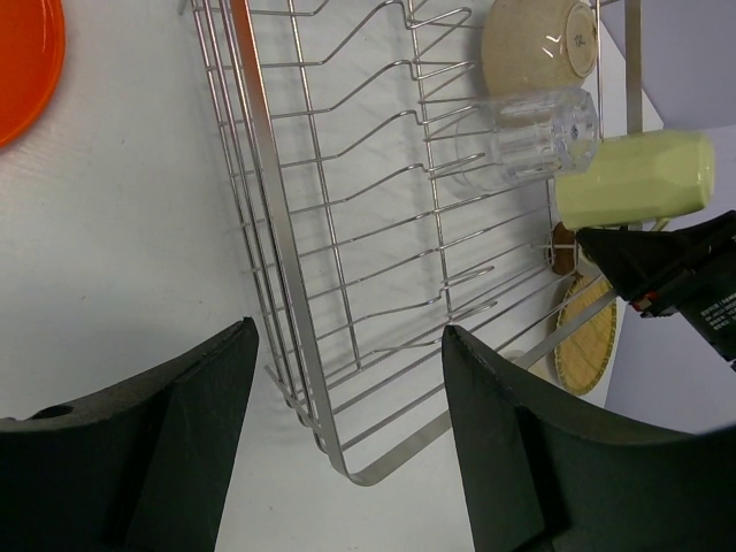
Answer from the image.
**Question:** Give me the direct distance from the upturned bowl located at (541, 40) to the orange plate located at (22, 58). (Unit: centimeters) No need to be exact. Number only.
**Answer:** 36

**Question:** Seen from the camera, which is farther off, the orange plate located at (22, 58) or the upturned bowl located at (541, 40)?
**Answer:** upturned bowl

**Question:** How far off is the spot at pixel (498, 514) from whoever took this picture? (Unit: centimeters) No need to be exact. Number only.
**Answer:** 9

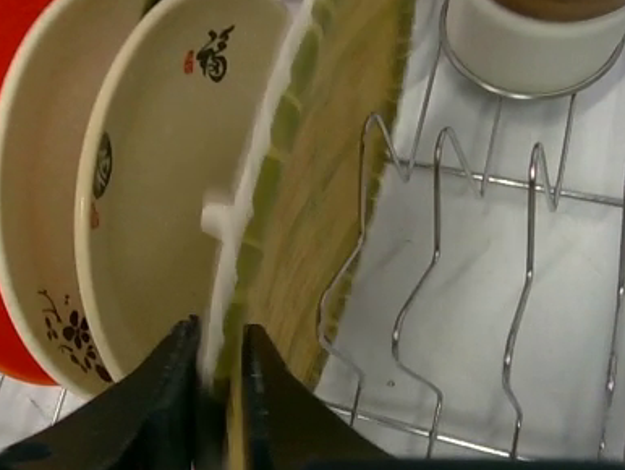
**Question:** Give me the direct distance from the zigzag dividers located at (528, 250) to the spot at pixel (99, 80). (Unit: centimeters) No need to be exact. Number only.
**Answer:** 19

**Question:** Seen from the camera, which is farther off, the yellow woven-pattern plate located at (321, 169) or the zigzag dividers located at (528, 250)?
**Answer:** zigzag dividers

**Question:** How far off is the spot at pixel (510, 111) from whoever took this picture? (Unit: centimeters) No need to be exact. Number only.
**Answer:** 31

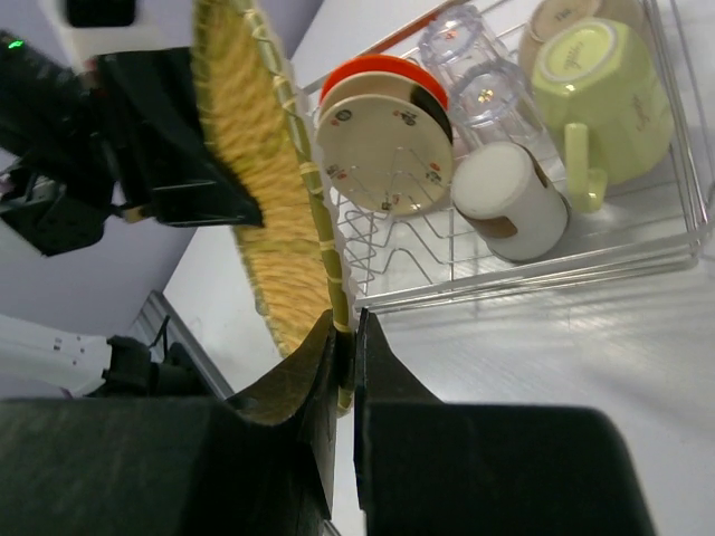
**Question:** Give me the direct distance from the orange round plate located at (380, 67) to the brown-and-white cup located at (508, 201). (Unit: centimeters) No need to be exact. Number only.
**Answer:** 21

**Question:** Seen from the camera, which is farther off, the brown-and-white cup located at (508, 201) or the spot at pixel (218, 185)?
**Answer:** brown-and-white cup located at (508, 201)

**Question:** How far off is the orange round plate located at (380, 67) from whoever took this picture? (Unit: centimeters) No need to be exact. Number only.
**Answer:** 43

